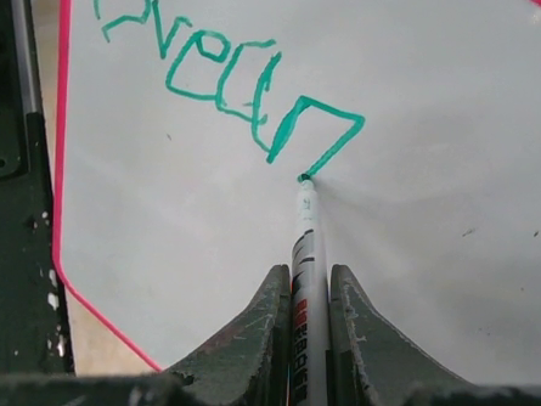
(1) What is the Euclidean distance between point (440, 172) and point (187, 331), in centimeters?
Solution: 18.3 cm.
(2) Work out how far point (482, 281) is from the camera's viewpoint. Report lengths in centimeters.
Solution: 17.0 cm.
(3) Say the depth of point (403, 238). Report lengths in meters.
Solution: 0.182 m.
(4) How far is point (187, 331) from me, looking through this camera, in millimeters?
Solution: 294 mm.
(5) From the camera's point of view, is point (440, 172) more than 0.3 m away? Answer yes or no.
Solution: No.
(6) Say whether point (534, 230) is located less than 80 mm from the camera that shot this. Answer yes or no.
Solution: No.
